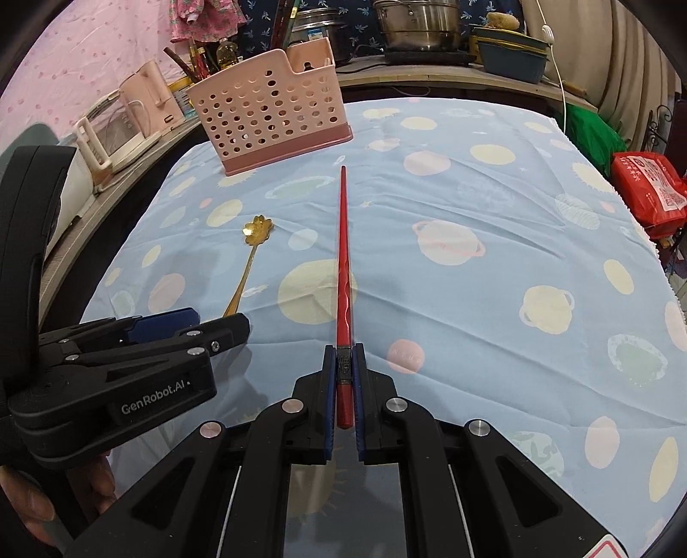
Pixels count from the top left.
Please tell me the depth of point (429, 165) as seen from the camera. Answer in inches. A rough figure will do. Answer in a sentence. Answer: Measured from the camera, point (429, 165) is 9 inches away.
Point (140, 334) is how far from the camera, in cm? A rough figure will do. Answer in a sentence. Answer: Point (140, 334) sits 13 centimeters from the camera.
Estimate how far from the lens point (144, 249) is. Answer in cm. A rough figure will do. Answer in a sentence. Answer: Relative to the camera, point (144, 249) sits at a depth of 27 centimeters.
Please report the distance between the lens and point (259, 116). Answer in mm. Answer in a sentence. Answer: The depth of point (259, 116) is 263 millimeters.
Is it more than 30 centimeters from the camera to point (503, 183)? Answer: no
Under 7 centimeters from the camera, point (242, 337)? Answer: no
